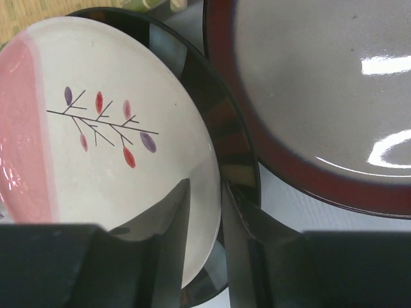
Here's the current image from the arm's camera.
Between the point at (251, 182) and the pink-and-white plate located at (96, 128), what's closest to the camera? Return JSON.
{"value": "point at (251, 182)"}
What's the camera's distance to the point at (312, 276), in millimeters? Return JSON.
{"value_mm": 37}
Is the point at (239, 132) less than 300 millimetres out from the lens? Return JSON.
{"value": true}
